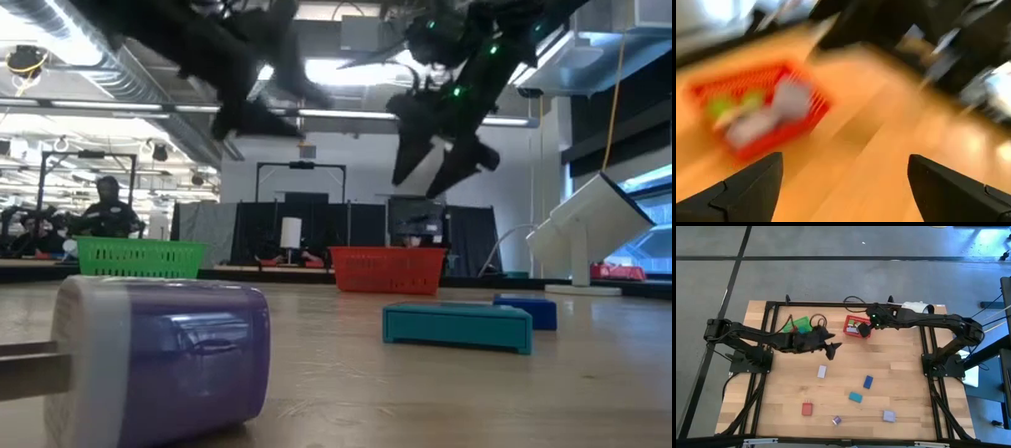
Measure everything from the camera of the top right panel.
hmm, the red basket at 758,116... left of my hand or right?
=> left
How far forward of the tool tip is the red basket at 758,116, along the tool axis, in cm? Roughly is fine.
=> 17 centimetres
